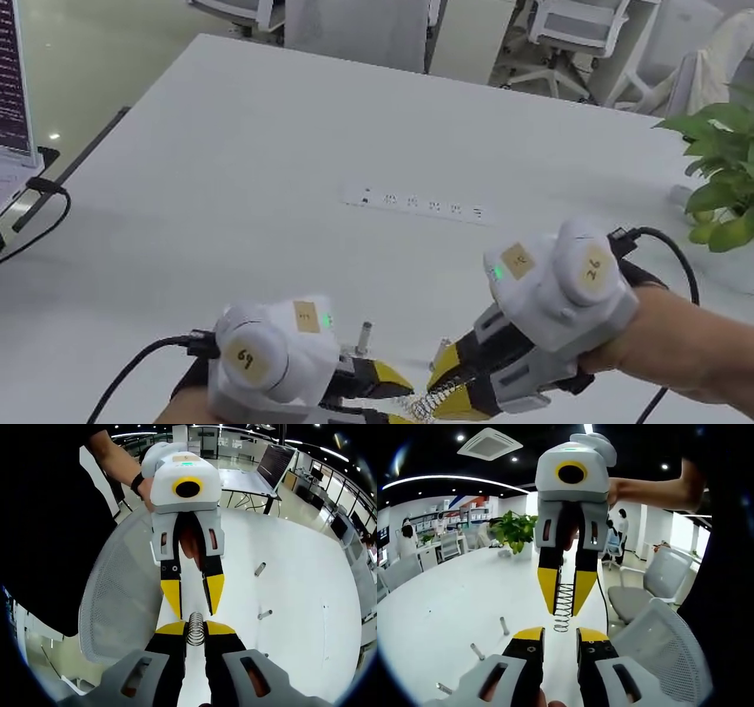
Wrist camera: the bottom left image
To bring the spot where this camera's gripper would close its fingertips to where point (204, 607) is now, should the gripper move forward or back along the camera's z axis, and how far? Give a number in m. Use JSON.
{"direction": "forward", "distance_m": 0.179}

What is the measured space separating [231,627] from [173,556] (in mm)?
240

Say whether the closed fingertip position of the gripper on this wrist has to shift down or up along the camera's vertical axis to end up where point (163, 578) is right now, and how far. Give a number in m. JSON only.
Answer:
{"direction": "up", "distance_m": 0.051}

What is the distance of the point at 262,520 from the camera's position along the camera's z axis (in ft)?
1.65

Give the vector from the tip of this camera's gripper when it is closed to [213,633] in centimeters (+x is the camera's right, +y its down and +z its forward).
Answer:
(1.1, -1.2, -4.0)

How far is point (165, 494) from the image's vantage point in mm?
104

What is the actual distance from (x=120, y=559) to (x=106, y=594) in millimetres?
94

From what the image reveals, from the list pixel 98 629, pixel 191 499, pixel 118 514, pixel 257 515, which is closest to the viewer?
pixel 191 499

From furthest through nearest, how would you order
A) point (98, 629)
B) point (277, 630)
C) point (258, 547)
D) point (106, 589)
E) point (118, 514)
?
1. point (118, 514)
2. point (258, 547)
3. point (277, 630)
4. point (106, 589)
5. point (98, 629)

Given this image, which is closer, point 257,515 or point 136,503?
point 257,515

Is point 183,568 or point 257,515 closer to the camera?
point 183,568

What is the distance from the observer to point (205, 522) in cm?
14.2

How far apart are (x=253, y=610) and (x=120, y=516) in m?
2.60

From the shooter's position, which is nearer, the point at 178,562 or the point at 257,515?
the point at 178,562

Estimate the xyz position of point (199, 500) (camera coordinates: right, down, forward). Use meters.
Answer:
(0.006, -0.071, 0.117)

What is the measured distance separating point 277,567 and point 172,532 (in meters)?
0.38

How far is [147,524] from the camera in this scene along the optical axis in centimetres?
34.0

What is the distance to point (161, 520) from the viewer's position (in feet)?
0.46

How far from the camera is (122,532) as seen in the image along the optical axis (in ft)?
0.88

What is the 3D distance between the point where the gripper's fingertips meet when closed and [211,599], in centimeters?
3.2

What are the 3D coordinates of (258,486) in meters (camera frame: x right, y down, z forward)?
(0.284, -0.355, 0.405)

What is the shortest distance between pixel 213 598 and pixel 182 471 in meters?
0.13

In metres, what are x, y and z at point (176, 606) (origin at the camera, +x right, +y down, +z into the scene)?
(-0.019, 0.043, 0.134)

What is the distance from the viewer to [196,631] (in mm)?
107

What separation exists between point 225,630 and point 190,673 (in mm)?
238

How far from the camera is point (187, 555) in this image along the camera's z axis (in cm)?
16.9

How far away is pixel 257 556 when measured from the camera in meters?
0.39
